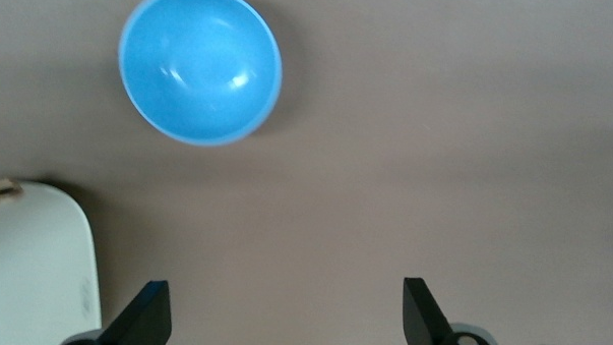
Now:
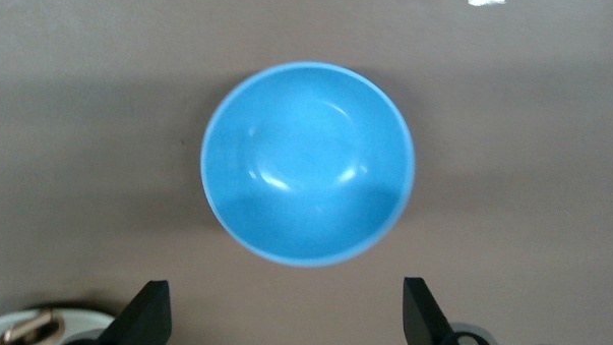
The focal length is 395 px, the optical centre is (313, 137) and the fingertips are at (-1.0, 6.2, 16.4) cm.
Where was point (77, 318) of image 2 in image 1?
[35, 189]
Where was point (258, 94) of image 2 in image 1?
[164, 8]
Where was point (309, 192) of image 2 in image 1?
[207, 92]
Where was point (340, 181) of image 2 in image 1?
[229, 85]
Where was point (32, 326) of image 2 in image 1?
out of view
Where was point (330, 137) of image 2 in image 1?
[225, 51]
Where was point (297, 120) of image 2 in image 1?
[199, 35]
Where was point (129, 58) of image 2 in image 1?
out of view
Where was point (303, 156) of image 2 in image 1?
[203, 63]
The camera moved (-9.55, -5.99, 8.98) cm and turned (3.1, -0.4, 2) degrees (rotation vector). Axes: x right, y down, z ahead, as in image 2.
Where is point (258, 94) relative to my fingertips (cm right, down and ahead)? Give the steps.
In image 1: (164, 8)
Lens distortion: small
Corrected for the turn = (164, 8) rotated by (-3.1, 0.4, -2) degrees = (165, 37)
Disparity in x = 165 - 258 = -93 px
Pixels from centre = 165 - 313 = -148 px
Depth = (focal length · move right - pixels from centre · move ahead) / disparity = (395 · (-9.55) - (-148) · 8.98) / (-93) = (-3772.25 - (-1329.04)) / (-93) = -2443.21 / (-93) = 26.3 cm
Right of the camera = (x - centre x) · depth / focal length = (258 - 313) · 26.3 / 395 = -3.7 cm
Down from the camera = (y - centre y) · depth / focal length = (94 - 137) · 26.3 / 395 = -2.9 cm
Offset = (right, down, depth) - fingertips = (-3.7, -2.9, 26.3) - (-1.0, 6.2, 16.4) = (-2.7, -9.1, 9.9) cm
Between the fingers? no
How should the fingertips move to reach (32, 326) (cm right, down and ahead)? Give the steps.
In image 1: out of view, so can't triangulate
Depth by eye ≈ 28.0 cm
Right of the camera ≈ -20.1 cm
Down from the camera ≈ 13.5 cm
Offset = (right, down, depth) - fingertips = (-20.1, 13.5, 28.0) - (-1.0, 6.2, 16.4) = (-19.1, 7.3, 11.6) cm
Between the fingers? no
